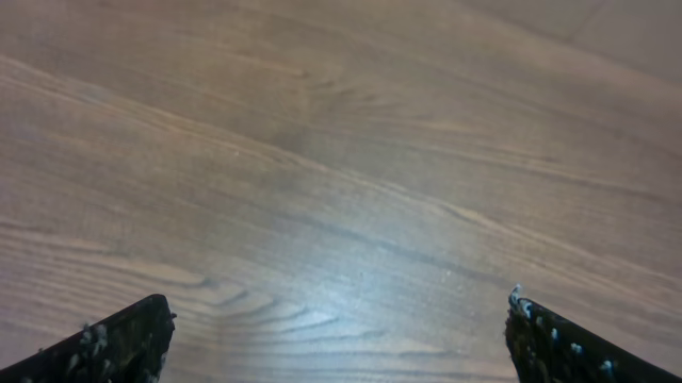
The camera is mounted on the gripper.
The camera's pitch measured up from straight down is 25°.
